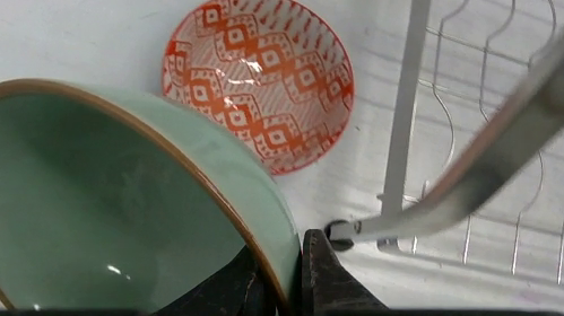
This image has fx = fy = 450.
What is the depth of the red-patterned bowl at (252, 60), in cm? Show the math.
Actual span ≈ 12.0 cm
Edges: (186, 16), (343, 129)
Span in pixels = √((343 − 186)² + (129 − 16)²) = 193 px
Distance = focal length × actual span ÷ span in pixels = 450 × 12.0 ÷ 193 = 28.0 cm
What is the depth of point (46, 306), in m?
0.158
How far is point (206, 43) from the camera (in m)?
0.287
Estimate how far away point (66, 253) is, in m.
0.162
